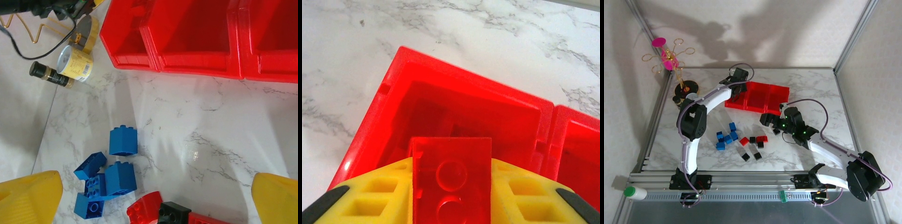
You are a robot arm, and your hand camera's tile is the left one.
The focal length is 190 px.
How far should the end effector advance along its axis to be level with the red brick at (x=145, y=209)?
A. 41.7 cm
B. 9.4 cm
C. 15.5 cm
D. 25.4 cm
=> B
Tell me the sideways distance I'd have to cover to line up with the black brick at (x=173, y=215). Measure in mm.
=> Right: 18 mm
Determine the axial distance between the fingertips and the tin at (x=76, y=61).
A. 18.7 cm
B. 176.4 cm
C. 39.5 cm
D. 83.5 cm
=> C
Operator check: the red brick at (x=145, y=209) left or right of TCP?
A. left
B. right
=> A
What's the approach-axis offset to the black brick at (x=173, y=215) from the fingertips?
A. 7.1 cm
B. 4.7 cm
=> A
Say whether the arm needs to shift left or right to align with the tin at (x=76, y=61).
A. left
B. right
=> A
